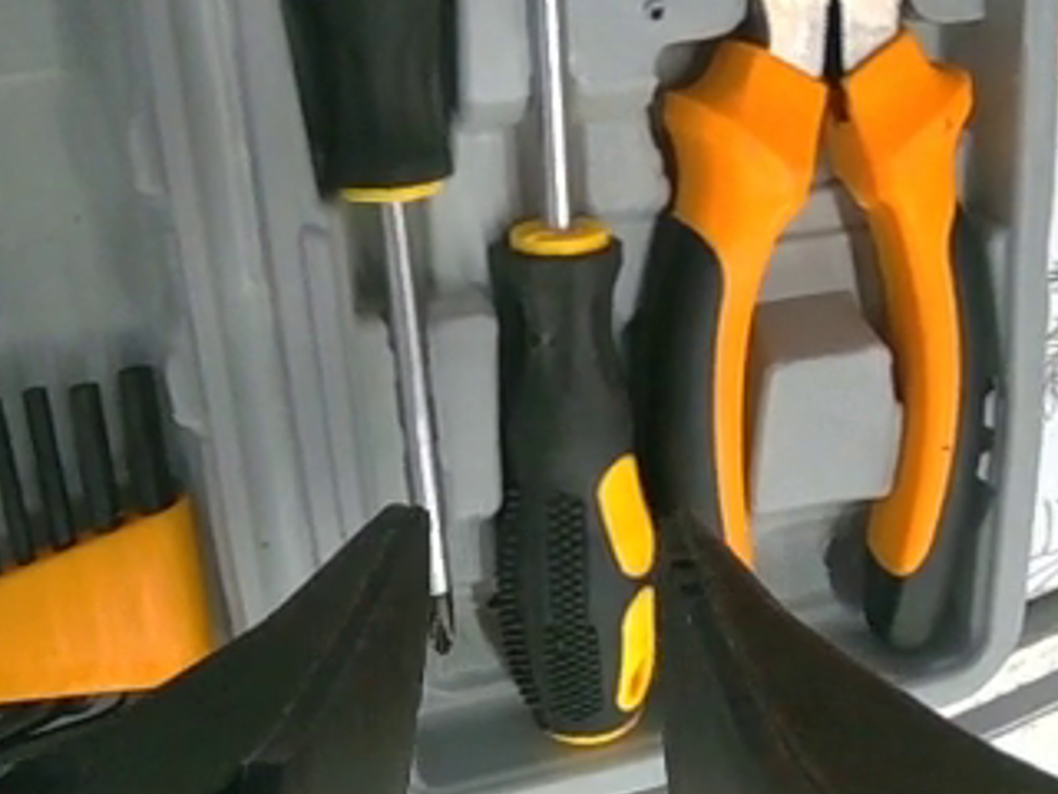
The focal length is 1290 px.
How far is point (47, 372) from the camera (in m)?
0.184
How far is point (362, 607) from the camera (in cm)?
11.1
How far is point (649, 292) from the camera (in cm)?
19.6
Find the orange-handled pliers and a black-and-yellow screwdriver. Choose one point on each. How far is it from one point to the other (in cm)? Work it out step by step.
Orange-handled pliers: pixel (841, 77), depth ≈ 18.8 cm
Black-and-yellow screwdriver: pixel (576, 527), depth ≈ 19.5 cm
Gap across the image ≈ 7.7 cm
Depth gap = 19.5 - 18.8 = 0.7 cm
Total distance = √(gap across the image² + depth gap²) = √(7.7² + 0.7²) = 7.7 cm
